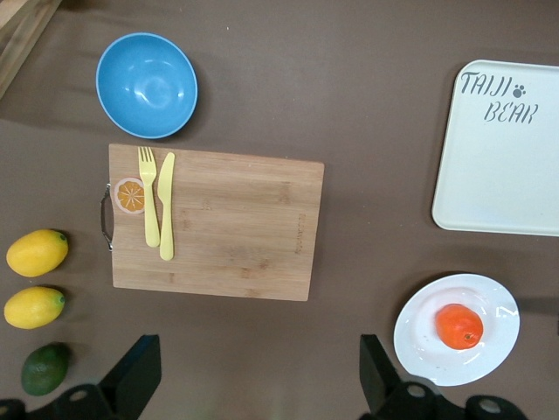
Does the orange at (x=458, y=324) need a bigger clear spot on the shelf than the white plate at (x=424, y=354) before the robot sets it down?
no
Swinging the camera left or right: which one points it more away from the orange at (x=458, y=324)?
left
